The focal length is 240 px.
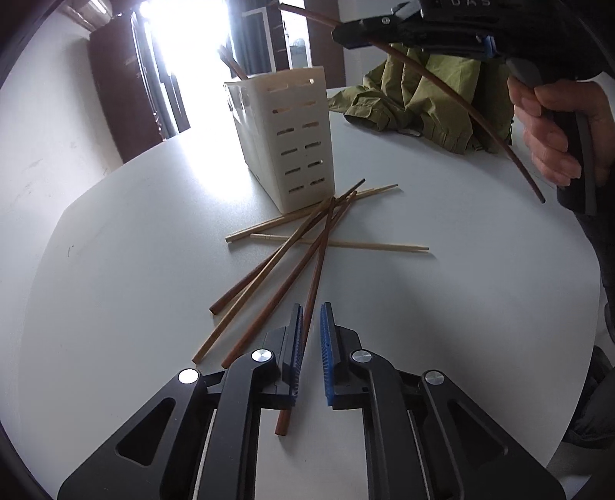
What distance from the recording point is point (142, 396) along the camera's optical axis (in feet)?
0.476

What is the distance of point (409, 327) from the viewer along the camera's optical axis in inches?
6.86

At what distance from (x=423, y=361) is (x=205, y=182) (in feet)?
1.346

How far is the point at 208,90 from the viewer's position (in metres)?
2.349

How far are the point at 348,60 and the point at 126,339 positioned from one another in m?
2.625

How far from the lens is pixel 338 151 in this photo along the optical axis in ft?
1.298

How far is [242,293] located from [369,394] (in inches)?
6.77

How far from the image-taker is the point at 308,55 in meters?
1.657

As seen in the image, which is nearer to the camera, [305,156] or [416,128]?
[305,156]

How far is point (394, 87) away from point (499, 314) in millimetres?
573

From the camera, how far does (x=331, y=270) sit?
0.729 ft

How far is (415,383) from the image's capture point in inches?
2.64

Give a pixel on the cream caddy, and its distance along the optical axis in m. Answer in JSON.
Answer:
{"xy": [286, 134], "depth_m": 0.216}

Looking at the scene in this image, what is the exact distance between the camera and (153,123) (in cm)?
149.1

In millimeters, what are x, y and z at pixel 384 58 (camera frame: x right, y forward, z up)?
(738, 1688, 1962)

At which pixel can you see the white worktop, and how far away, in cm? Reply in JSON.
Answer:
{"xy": [115, 269], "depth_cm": 25.9}

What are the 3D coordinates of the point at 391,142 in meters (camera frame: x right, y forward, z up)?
(0.159, 0.413, 0.222)

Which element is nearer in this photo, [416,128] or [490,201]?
[490,201]

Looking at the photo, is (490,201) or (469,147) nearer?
(490,201)
